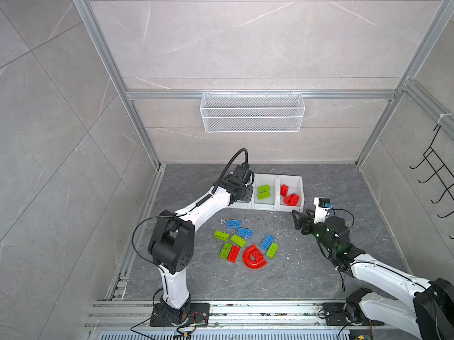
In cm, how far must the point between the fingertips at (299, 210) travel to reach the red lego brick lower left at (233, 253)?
32.3
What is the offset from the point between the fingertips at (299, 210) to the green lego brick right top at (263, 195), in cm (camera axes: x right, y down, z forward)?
-12.7, -4.4, 23.4
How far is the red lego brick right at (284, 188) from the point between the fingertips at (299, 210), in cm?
21.8
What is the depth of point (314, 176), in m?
1.18
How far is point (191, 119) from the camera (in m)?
1.04
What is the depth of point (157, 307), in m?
0.76
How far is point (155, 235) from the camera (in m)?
0.51
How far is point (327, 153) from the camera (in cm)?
122.2
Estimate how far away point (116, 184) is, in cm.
91.0
